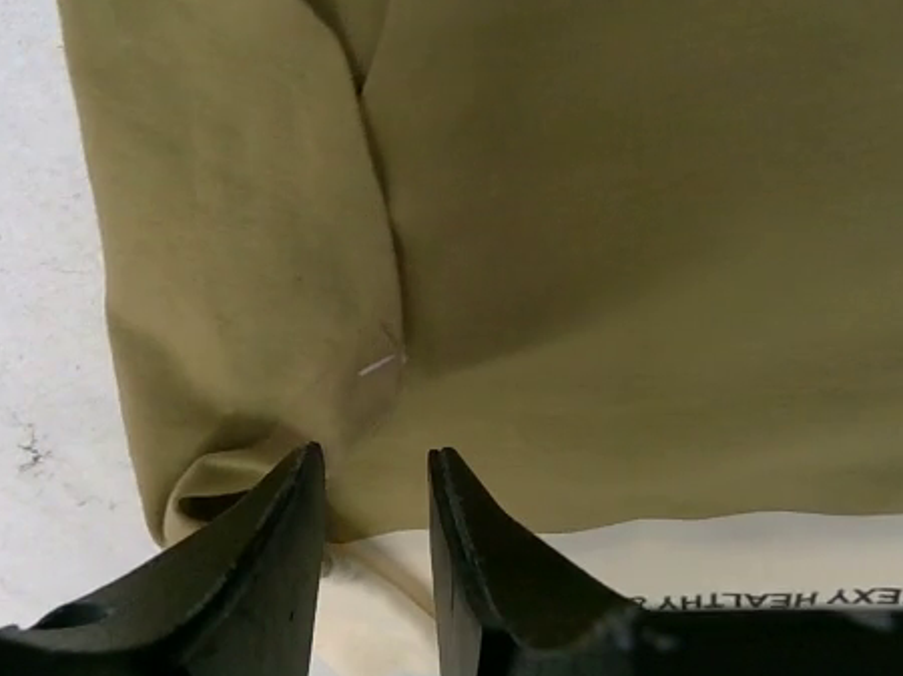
What distance along the pointing axis separates the jaws from the tan cloth @ column 683, row 159? No need to be exact. Say it as you would aloud. Thirty-three millimetres.
In the photo, does the tan cloth @ column 683, row 159 appear to the left of the hand? Yes or no? No.
